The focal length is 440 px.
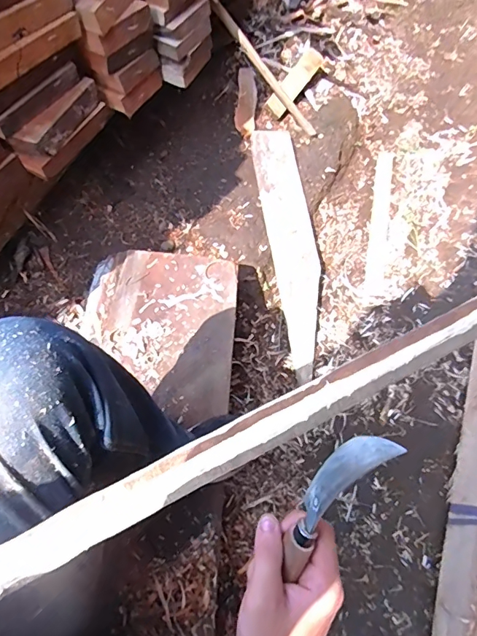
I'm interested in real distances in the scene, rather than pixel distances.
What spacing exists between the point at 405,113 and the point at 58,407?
56.45 inches

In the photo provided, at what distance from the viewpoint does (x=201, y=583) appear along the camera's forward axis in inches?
27.13

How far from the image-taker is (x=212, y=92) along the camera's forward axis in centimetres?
125.0

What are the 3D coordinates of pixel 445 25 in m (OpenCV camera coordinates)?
(0.733, -1.036, 1.548)

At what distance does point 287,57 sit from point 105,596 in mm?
1380

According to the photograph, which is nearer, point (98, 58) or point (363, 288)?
point (98, 58)

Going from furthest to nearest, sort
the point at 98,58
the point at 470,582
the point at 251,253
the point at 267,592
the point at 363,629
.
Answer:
the point at 251,253
the point at 98,58
the point at 363,629
the point at 470,582
the point at 267,592

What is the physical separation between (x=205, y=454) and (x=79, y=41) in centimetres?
80.2

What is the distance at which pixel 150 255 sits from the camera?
3.050 ft

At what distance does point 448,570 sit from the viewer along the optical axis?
67.8 cm

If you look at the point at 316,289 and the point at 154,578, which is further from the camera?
the point at 316,289

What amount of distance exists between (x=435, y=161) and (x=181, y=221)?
76.1 cm

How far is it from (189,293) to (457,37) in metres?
1.39

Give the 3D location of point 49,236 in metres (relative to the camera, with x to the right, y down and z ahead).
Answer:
(-0.438, -0.188, 1.009)

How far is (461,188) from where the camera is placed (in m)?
1.18

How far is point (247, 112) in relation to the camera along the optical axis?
1231 mm

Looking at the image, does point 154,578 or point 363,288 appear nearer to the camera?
point 154,578

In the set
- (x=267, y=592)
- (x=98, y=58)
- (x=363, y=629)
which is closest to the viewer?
(x=267, y=592)

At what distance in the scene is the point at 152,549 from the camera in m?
0.71

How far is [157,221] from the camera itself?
3.572ft

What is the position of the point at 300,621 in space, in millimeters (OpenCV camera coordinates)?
(41, 204, 294)

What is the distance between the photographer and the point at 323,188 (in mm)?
1178

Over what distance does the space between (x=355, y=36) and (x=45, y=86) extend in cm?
108.8
